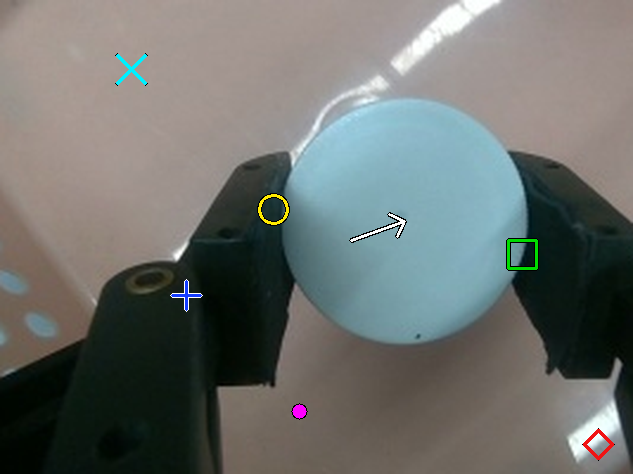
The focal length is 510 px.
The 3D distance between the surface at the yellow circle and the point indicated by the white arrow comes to 2.3 cm.
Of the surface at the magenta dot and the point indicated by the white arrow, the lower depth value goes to the point indicated by the white arrow.
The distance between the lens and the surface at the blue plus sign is 7.5 cm.
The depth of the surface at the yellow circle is 9.3 cm.
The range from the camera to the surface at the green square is 9.5 cm.
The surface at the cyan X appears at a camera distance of 16.3 cm.
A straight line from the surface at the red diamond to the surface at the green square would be 6.4 cm long.
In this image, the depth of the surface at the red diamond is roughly 12.3 cm.
